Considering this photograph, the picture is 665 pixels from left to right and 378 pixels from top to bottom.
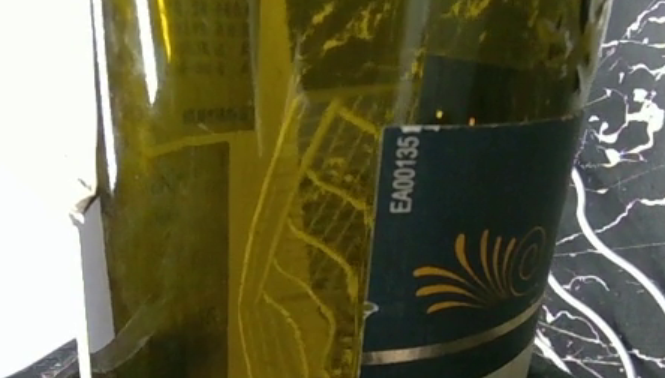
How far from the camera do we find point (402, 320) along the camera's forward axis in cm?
7.3

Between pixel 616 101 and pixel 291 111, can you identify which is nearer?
pixel 291 111

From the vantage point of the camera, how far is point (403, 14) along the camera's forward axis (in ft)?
0.211

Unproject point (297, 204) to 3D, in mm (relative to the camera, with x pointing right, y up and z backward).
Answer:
(-4, -2, -69)

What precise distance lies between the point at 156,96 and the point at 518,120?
3.9 cm

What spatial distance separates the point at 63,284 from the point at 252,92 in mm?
598

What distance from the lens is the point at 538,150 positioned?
7.6 cm

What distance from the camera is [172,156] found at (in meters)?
0.070

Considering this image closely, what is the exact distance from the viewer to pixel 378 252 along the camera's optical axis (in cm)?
7.0

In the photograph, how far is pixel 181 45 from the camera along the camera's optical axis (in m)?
0.066

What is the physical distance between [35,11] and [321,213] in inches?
25.36

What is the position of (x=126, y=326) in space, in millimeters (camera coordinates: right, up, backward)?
(-26, -17, -79)

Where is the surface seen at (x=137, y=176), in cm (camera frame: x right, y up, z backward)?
(-2.2, 0.1, -7.2)

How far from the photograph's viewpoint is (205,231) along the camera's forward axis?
0.233 ft

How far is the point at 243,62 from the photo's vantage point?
0.065 metres

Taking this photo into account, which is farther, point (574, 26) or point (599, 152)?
point (599, 152)

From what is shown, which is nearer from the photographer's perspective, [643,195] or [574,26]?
[574,26]

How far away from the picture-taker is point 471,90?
68mm

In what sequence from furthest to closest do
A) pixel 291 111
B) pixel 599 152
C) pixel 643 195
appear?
pixel 599 152
pixel 643 195
pixel 291 111

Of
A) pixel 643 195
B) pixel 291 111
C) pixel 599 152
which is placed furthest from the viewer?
pixel 599 152

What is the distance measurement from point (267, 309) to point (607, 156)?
0.324 m
